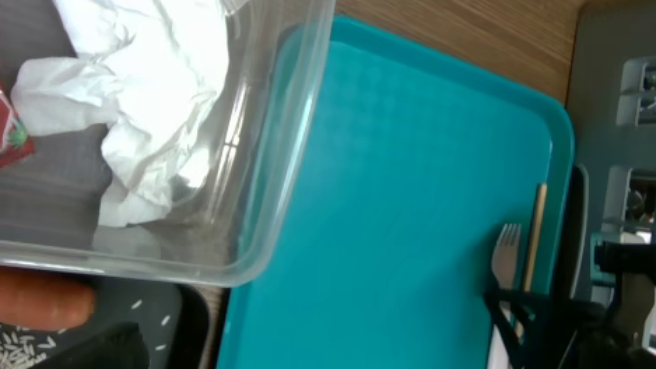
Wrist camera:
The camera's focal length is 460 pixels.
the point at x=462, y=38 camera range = 38.0 cm
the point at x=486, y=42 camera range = 39.1 cm
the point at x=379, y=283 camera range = 36.0 cm
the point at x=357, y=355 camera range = 35.5 cm
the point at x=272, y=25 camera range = 30.6 cm
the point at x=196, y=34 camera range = 25.5 cm
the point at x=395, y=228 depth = 36.3 cm
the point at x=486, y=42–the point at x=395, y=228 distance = 18.4 cm
